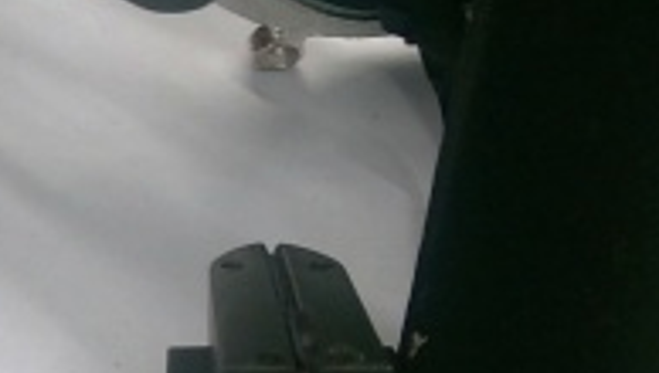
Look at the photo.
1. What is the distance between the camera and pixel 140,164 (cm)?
~15.5 cm.
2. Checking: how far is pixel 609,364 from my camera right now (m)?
~0.093 m.
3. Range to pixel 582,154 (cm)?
~10.7 cm.
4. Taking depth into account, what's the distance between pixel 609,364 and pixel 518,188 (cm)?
~2.6 cm.
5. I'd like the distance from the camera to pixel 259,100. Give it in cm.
~17.0 cm.
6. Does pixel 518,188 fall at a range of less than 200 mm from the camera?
Yes.
